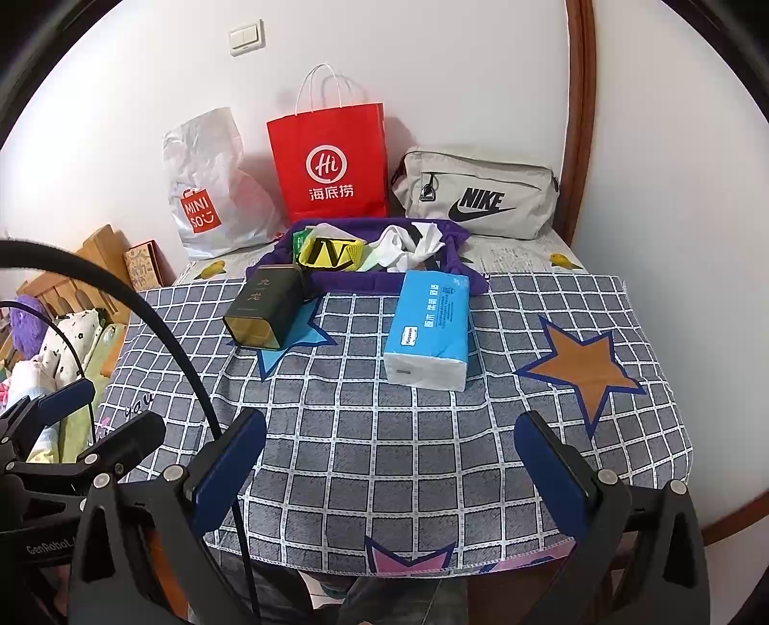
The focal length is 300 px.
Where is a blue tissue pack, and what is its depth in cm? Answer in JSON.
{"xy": [426, 348], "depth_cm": 30.0}
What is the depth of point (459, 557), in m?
0.199
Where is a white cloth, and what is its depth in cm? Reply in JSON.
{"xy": [393, 250], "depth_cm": 44.3}
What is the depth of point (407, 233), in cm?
48.4
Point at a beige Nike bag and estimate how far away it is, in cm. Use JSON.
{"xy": [492, 193], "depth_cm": 53.0}
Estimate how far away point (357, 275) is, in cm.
43.9
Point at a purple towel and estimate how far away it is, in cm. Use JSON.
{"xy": [378, 283], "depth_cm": 44.3}
